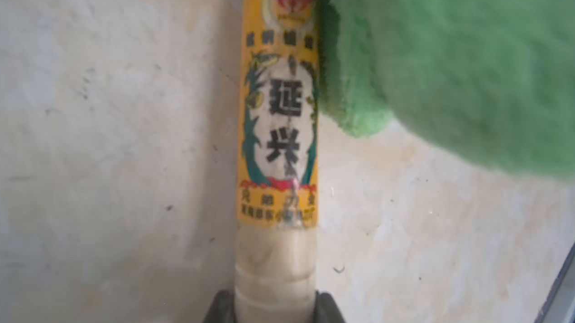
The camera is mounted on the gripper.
**Question:** Give me the fingertip distance to the held sickle near x=275, y=125. Report lengths in inches. Round it. Say it as you would aloud.
**Answer:** two inches

